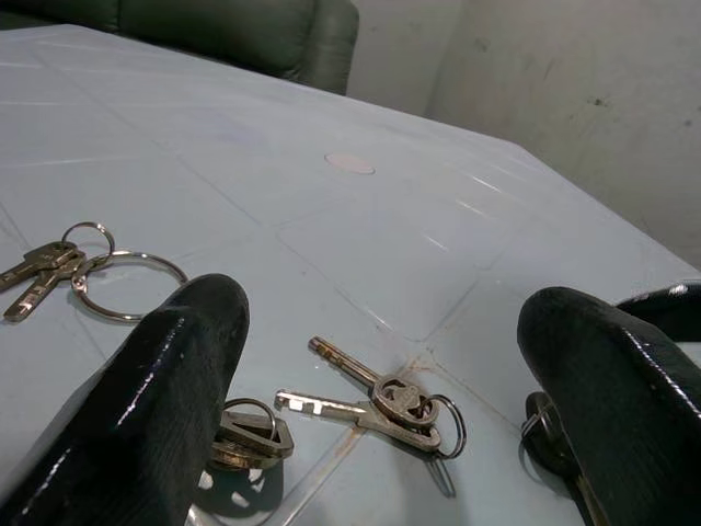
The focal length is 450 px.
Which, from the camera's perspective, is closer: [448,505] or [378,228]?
[448,505]

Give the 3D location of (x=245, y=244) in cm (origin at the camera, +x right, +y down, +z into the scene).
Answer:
(-5.8, -1.0, 23.1)

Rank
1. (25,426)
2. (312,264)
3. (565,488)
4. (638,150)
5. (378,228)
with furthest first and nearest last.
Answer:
1. (638,150)
2. (378,228)
3. (312,264)
4. (565,488)
5. (25,426)

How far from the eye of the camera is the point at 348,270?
0.24 meters

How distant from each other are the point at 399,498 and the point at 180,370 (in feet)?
0.32

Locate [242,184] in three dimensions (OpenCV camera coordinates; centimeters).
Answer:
(-7.7, -5.3, 29.9)

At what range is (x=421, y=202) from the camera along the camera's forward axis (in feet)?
1.25

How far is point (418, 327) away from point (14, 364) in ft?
0.52

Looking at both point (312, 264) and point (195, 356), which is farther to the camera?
point (312, 264)

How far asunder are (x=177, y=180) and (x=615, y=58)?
0.90 m

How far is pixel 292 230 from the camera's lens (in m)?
0.26

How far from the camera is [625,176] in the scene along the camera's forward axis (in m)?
0.81

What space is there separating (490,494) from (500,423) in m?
0.03

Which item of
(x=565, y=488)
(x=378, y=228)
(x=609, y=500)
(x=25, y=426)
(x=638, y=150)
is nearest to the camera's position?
(x=609, y=500)

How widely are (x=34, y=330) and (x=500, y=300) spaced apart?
0.23 meters

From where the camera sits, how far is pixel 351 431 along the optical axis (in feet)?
0.50

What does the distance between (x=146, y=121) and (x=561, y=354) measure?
14.57 inches

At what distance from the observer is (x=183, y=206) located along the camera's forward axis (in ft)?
0.81

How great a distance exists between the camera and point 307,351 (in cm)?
17.6

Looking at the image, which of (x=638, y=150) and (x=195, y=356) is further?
(x=638, y=150)

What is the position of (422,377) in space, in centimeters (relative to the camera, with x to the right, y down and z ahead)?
(2.7, 4.8, 18.6)

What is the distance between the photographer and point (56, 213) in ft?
0.67

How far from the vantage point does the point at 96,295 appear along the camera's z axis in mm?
168
